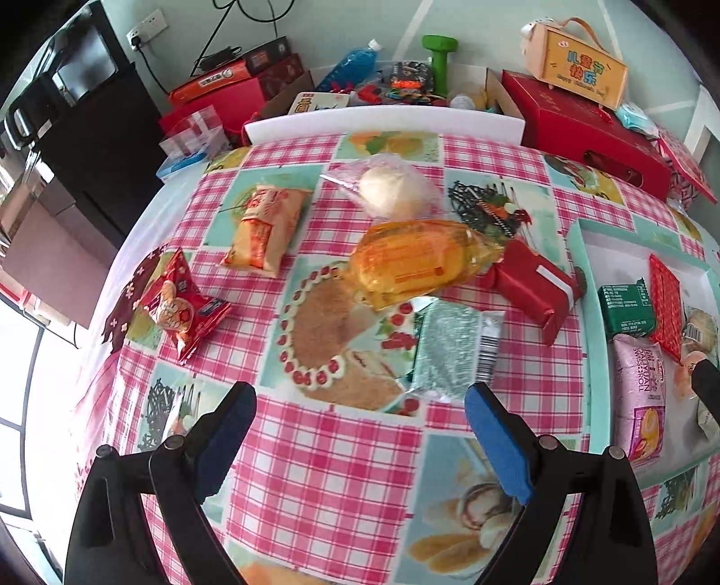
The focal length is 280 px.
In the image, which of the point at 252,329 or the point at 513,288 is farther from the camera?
the point at 252,329

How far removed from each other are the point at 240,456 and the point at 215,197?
0.942 feet

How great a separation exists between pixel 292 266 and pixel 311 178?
0.363 ft

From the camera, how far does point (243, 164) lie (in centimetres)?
30.2

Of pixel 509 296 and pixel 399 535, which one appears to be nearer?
pixel 399 535

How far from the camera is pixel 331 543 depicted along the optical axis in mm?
134

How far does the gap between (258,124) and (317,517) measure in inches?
18.75

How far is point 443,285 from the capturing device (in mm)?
171

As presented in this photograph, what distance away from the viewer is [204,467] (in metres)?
0.06

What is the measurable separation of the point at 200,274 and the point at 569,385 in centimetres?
34.4

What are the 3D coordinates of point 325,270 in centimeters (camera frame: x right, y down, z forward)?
(-2.7, -3.2, 22.4)

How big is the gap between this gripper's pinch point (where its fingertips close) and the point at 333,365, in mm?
62

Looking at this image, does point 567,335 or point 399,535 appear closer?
point 399,535

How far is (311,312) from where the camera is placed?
0.686 ft

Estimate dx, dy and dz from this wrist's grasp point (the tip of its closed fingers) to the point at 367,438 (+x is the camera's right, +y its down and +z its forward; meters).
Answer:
(0.006, 0.048, 0.034)

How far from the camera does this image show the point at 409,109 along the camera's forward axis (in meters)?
0.28

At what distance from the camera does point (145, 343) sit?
0.23 meters

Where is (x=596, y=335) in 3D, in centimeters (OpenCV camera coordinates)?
(17.4, 1.9, 14.7)

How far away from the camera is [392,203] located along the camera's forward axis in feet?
0.65

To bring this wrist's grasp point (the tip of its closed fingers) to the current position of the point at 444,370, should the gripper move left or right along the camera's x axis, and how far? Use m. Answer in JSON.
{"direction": "right", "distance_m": 0.050}

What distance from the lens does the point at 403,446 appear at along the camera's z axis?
159mm

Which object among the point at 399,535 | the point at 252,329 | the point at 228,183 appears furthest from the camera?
the point at 228,183

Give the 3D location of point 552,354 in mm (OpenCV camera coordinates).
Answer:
(144, 33, 168)

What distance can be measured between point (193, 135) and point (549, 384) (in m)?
0.61

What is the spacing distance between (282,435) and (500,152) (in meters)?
0.35

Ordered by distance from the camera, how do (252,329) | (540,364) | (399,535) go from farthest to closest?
1. (252,329)
2. (540,364)
3. (399,535)

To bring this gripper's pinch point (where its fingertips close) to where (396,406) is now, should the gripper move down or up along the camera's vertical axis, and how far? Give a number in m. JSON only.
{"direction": "down", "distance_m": 0.028}
